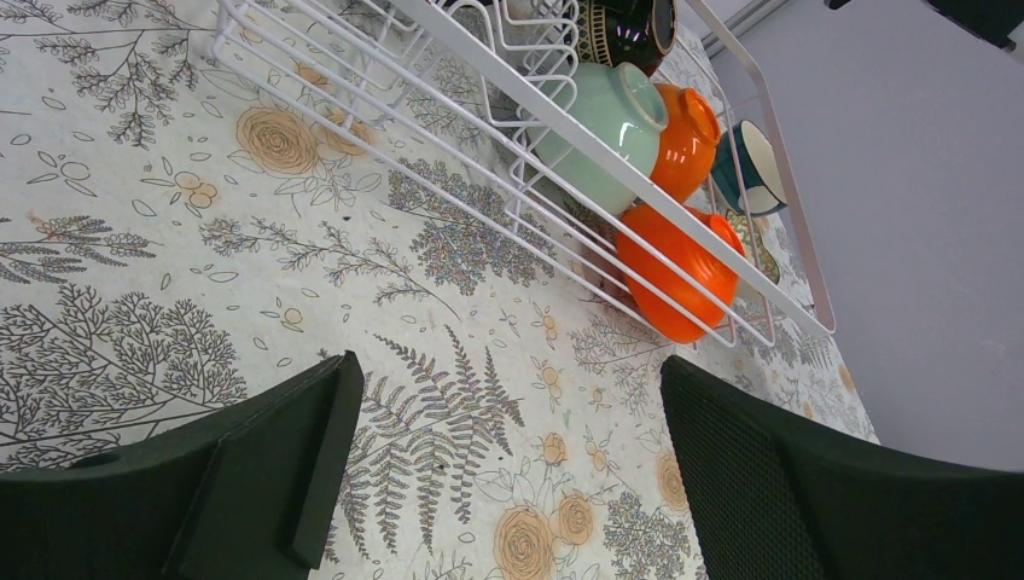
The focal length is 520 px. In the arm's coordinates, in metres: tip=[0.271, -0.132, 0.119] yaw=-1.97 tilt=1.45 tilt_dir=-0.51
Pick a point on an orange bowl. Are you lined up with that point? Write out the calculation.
Orange bowl: at (723, 290)
Spot straight below the gripper: (344, 440)
Gap right in the picture ≈ 0.231 m
Gap up in the picture ≈ 0.132 m
Picture right, in the arm's axes = (cos(yaw), sin(yaw)) = (cos(-1.97), sin(-1.97)) = (-0.389, -0.921)
Picture up, in the arm's axes = (-sin(yaw), cos(yaw)) = (0.921, -0.389)
Move = gap right * picture right + gap up * picture up = 0.231 * (-0.389, -0.921) + 0.132 * (0.921, -0.389) = (0.032, -0.264) m
Target = tip + move = (0.271, -0.132) + (0.032, -0.264) = (0.303, -0.396) m
Length of the move = sqrt(0.032^2 + (-0.264)^2) = 0.266 m
Lined up (within 0.02 m)? 0.266 >= 0.02, so no
